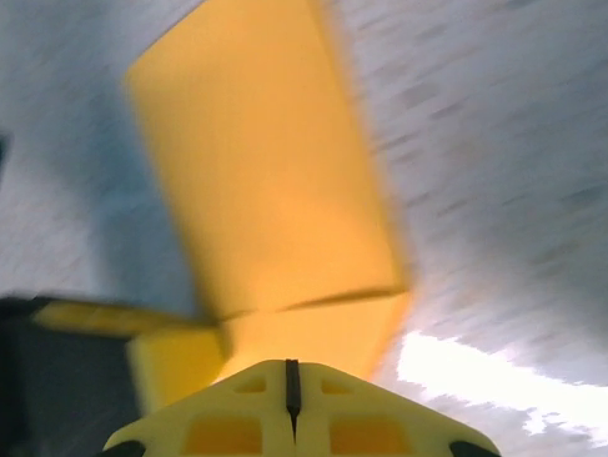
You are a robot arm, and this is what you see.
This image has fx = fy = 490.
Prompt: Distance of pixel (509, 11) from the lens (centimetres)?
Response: 9.4

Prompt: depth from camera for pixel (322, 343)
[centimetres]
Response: 14.9

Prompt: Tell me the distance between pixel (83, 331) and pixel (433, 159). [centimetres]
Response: 11.2

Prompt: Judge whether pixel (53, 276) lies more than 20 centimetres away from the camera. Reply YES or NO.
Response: YES.

